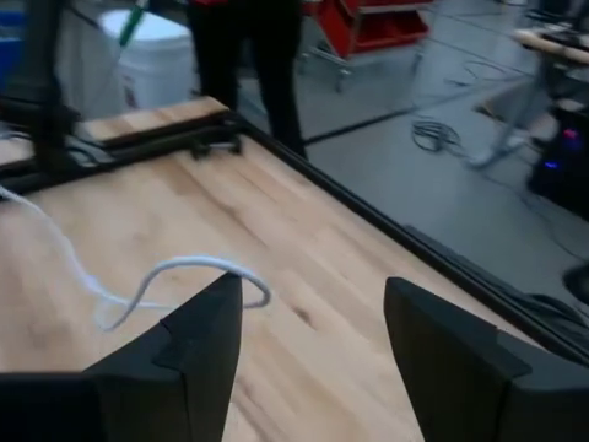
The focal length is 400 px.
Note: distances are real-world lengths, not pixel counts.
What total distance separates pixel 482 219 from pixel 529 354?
2.244 m

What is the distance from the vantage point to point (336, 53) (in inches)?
120.77

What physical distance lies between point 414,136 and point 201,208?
2366mm

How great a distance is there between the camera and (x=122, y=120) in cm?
79.1

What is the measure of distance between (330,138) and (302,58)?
1.152 metres

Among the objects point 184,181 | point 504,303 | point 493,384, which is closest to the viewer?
point 493,384

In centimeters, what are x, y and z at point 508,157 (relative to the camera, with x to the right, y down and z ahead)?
(142.5, -42.2, 269.5)

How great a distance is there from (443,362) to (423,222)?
202.2cm

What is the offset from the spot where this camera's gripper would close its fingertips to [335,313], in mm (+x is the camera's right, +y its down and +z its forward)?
(45, 98, 396)

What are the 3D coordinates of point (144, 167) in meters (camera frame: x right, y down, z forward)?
(-0.264, -0.093, 0.684)

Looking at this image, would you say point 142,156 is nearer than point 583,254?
Yes

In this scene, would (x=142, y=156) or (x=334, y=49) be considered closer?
(x=142, y=156)

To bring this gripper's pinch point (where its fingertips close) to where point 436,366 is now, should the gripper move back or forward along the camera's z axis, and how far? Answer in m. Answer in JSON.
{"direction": "back", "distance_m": 0.030}

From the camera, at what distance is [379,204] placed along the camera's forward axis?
206.2cm

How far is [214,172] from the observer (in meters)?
0.704

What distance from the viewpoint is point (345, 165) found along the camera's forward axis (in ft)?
7.512

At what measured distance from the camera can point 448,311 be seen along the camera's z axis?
84mm

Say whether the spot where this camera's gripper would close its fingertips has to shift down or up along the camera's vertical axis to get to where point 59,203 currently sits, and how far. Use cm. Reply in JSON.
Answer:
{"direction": "up", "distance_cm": 4.6}

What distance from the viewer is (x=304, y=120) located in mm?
2633

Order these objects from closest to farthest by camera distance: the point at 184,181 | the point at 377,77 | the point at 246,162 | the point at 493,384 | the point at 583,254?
the point at 493,384 < the point at 184,181 < the point at 246,162 < the point at 583,254 < the point at 377,77

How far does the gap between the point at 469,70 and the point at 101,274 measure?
14.210ft

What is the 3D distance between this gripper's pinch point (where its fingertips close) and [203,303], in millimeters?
37

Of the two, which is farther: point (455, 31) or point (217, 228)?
point (455, 31)

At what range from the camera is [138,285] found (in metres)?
0.491

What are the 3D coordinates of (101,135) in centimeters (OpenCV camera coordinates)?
(-36.6, -16.2, 73.5)

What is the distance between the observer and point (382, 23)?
10.367ft

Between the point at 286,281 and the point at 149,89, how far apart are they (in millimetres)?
1478
